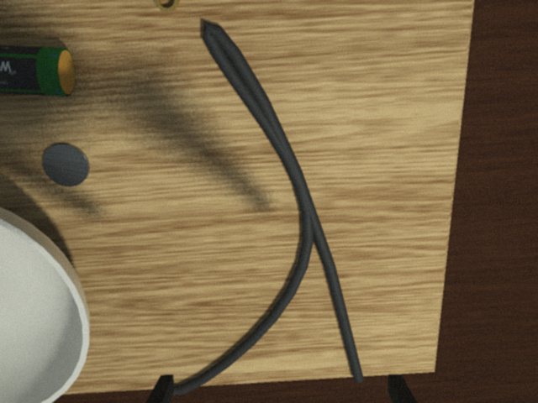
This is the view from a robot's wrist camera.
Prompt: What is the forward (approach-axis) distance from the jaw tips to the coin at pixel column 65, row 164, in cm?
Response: 8.4 cm.

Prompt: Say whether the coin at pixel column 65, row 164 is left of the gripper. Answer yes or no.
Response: Yes.

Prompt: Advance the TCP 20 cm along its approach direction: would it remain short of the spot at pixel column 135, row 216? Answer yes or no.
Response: No.

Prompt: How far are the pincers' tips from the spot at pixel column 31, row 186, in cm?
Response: 16.4 cm.

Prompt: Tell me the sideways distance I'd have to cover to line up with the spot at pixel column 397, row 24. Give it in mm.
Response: 53 mm right.

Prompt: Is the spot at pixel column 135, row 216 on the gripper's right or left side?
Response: Left.

